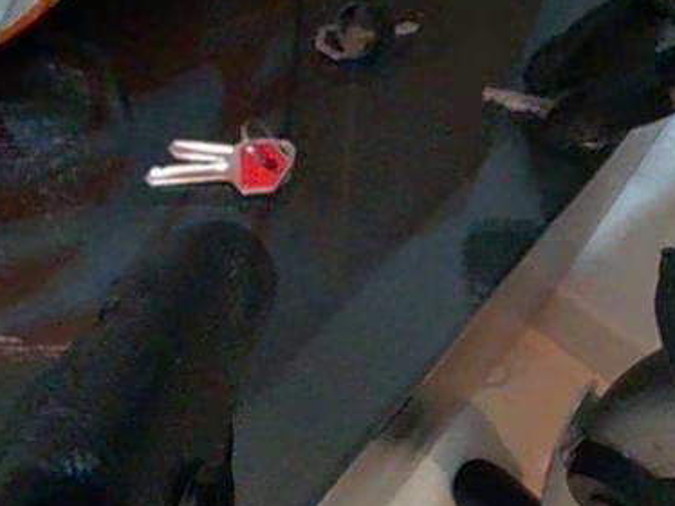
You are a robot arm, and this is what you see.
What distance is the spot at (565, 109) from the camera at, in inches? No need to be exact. 11
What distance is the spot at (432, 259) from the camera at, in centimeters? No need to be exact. 28
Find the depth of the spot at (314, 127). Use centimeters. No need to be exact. 30
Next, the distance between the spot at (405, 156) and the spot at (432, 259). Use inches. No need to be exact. 2
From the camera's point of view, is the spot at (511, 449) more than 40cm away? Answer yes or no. Yes
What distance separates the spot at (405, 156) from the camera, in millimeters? 296
